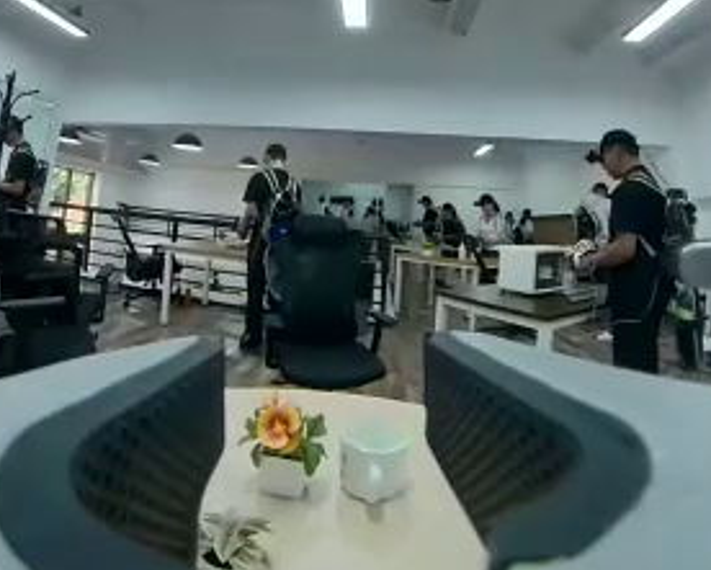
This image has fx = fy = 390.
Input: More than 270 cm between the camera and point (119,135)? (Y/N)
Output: Y
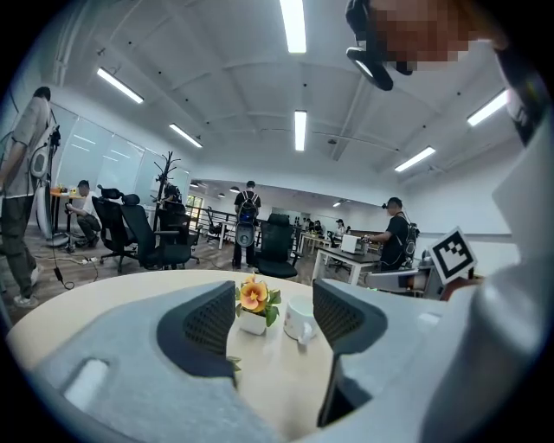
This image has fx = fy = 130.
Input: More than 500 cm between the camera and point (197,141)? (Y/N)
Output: N
